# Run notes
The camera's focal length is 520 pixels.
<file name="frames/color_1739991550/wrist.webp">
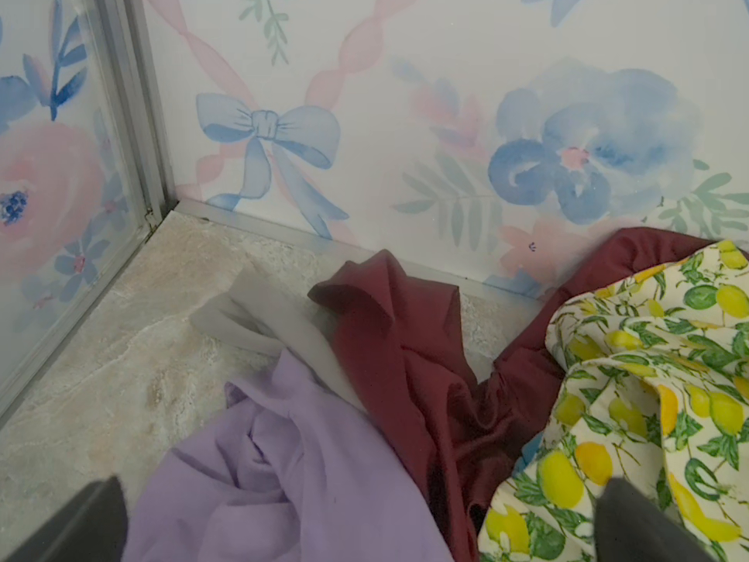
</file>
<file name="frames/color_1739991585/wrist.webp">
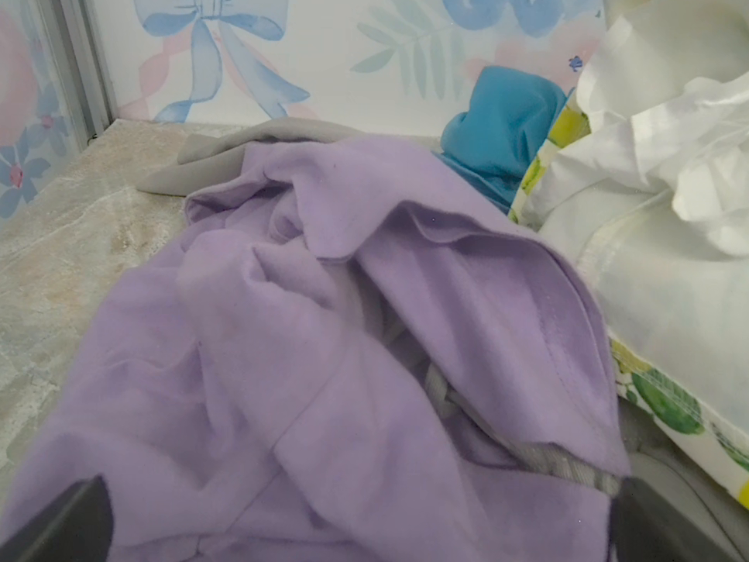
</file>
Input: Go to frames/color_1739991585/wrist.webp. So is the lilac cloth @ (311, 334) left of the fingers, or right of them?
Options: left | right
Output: left
